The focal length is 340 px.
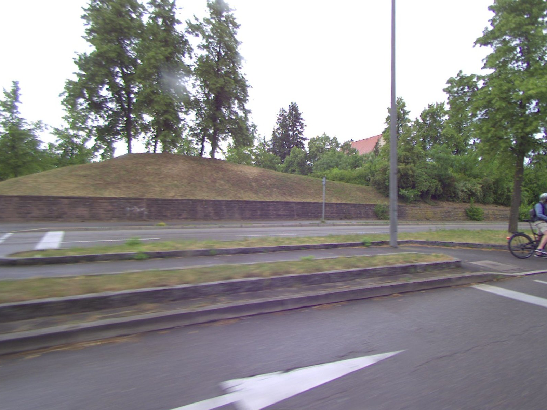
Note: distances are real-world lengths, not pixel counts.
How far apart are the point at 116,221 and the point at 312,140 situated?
37309 mm

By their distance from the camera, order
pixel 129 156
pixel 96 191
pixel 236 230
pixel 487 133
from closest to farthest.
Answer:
pixel 487 133, pixel 236 230, pixel 96 191, pixel 129 156

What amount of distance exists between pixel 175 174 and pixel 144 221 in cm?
606

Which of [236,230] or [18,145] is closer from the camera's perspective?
[236,230]

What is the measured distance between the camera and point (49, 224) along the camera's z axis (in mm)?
15278

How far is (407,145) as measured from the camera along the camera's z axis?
31.3m

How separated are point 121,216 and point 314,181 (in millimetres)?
16433

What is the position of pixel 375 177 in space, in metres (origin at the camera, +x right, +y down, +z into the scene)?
(9.42, -2.44, 30.70)

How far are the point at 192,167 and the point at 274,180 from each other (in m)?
6.71

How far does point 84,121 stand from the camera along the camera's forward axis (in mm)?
25340

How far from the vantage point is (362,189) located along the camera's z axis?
3021 cm

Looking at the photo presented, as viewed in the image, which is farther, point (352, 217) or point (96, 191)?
point (352, 217)

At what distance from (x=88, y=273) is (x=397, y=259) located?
20.0 ft

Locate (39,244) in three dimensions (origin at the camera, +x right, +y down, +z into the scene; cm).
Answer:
(-712, 115, 1044)

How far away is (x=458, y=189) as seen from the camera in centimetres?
3318

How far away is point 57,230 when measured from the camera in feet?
44.4

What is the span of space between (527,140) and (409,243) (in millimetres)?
5859

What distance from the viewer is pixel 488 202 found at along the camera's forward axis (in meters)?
35.5

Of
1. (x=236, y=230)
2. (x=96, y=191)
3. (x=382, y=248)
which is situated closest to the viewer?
(x=382, y=248)

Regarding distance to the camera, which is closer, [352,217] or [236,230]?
[236,230]

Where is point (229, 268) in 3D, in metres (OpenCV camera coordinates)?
(-0.77, 1.08, 6.00)

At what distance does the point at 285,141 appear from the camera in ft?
231

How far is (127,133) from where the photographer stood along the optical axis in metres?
28.5
